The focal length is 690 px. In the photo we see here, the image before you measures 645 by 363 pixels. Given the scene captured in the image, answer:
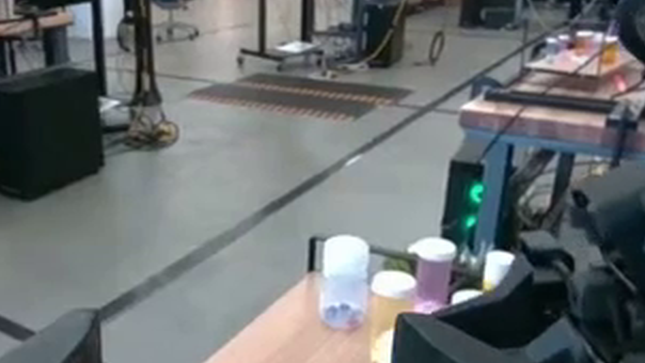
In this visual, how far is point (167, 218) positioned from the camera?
3182 millimetres

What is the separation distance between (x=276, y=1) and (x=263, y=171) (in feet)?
10.38

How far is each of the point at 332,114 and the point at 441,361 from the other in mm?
4949

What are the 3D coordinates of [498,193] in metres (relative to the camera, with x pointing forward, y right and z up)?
(1.922, 0.449, -0.034)

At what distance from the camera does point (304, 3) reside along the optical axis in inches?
238.33

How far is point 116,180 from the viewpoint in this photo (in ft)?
12.05

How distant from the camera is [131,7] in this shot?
173.75 inches

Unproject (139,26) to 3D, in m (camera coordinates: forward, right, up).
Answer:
(4.419, -1.187, 1.006)

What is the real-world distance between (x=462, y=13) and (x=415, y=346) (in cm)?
665.2

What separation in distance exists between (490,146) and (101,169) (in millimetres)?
2528

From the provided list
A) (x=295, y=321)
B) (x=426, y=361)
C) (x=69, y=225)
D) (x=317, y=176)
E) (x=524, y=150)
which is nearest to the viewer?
(x=426, y=361)

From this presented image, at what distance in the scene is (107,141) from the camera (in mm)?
4293

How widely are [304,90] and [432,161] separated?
1724 millimetres

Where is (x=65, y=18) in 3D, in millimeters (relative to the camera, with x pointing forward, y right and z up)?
(3482, -1338, 856)

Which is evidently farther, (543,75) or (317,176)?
(317,176)

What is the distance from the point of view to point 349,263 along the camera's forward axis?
51.0cm

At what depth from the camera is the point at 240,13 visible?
6.39 metres

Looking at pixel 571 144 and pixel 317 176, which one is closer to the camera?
pixel 571 144

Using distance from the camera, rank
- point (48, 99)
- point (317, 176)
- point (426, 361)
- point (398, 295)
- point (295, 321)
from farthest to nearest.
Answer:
point (317, 176), point (48, 99), point (295, 321), point (398, 295), point (426, 361)

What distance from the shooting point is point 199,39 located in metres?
6.23

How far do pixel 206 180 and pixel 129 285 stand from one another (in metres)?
1.23

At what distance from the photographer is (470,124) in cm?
185.0

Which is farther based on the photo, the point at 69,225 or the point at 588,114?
the point at 69,225
